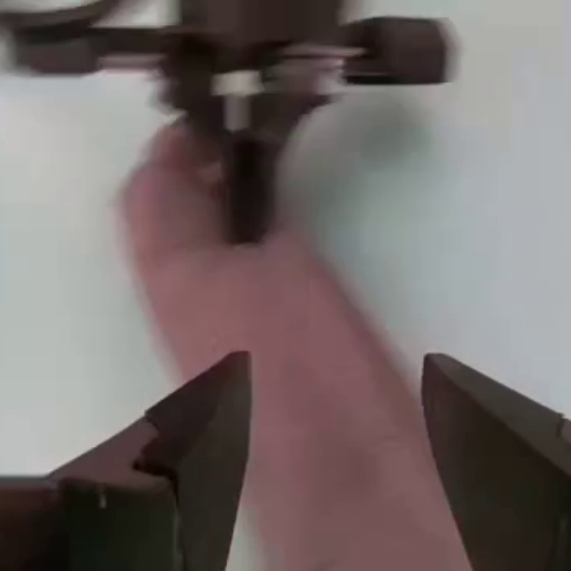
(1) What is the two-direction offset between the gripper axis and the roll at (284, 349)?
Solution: Left: 11mm and down: 55mm.
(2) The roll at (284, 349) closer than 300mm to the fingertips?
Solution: Yes.
